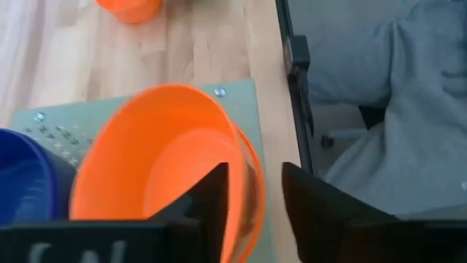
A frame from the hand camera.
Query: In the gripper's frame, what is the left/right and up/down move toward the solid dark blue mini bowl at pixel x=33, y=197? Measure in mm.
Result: 177 millimeters left; 60 millimeters down
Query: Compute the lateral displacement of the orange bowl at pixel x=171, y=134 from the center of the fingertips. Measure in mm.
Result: 57 millimeters left
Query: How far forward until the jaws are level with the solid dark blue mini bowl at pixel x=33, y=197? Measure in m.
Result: roughly 0.066 meters
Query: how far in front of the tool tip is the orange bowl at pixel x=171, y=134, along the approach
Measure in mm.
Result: roughly 64 millimeters
